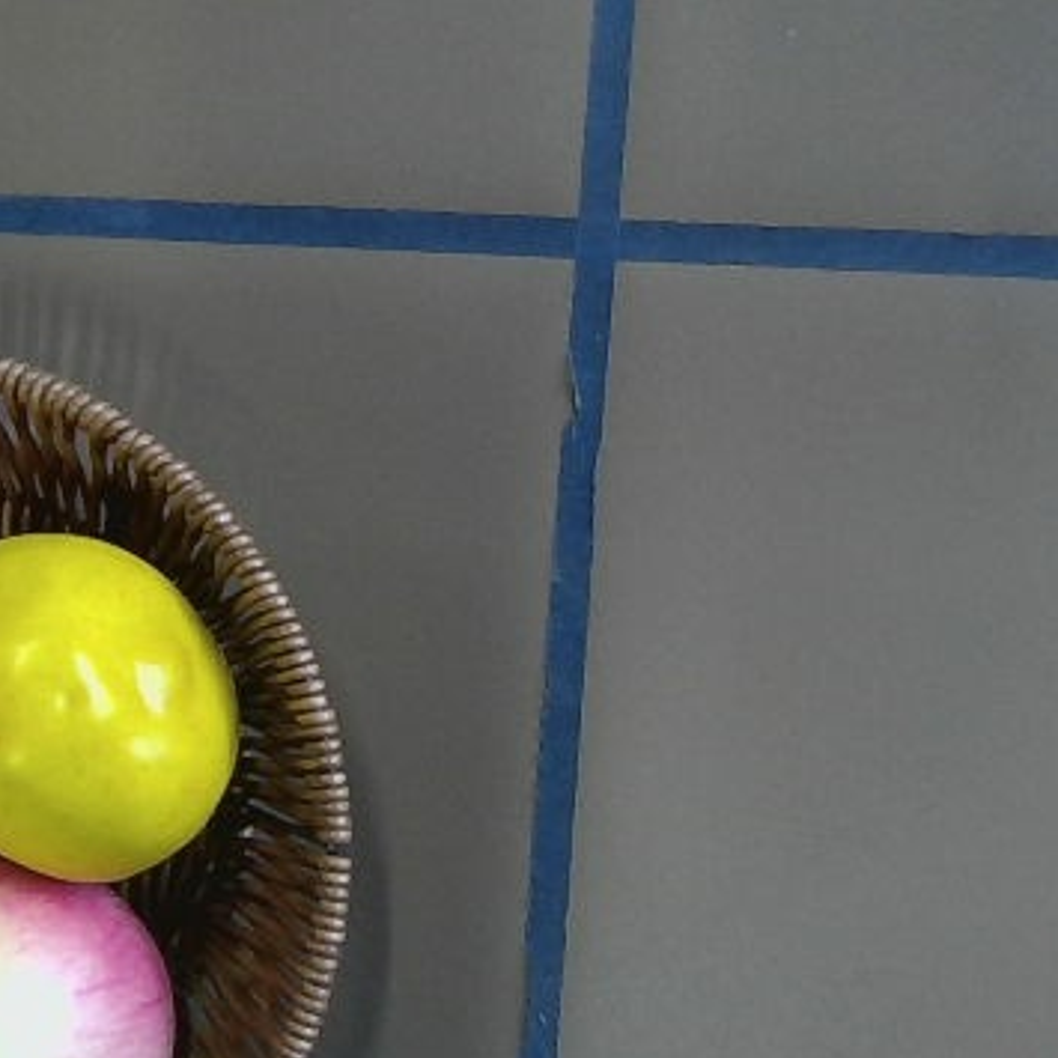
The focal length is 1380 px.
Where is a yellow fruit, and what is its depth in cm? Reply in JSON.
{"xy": [64, 701], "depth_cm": 27.7}
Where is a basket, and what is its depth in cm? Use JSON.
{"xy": [4, 448], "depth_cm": 33.4}
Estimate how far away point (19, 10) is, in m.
0.36
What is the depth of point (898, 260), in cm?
33.1
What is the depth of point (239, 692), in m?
0.33
